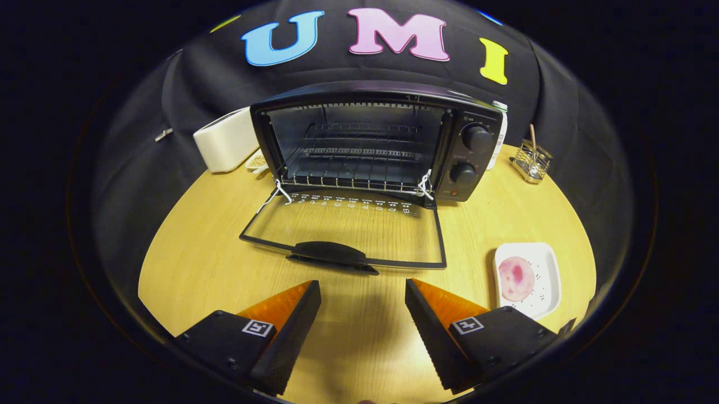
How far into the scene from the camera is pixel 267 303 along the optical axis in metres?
0.095

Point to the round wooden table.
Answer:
(196, 258)

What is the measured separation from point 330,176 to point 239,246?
0.676 ft

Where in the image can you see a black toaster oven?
[388,139]

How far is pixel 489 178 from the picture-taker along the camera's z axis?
35.2cm

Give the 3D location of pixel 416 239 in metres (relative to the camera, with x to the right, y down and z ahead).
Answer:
(0.081, 0.061, 0.250)

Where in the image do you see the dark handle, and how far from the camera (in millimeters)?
(332, 255), 196 millimeters

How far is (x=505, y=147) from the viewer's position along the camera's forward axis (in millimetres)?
483

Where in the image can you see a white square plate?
[549,266]

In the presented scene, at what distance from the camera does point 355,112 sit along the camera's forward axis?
1.200 feet

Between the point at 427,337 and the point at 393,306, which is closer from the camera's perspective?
the point at 427,337

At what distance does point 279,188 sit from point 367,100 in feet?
0.683

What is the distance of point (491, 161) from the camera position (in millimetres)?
356

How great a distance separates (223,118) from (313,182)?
1.355ft

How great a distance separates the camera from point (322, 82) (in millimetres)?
512

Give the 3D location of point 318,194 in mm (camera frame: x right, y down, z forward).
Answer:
(-74, -16, 325)

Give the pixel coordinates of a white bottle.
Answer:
[501,135]

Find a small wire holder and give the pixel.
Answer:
[532, 162]

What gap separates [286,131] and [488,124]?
0.296 meters

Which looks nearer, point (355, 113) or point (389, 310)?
point (389, 310)

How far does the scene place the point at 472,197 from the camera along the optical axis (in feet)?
1.009

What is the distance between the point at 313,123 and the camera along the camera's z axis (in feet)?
1.193

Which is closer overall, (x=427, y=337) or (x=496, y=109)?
(x=427, y=337)
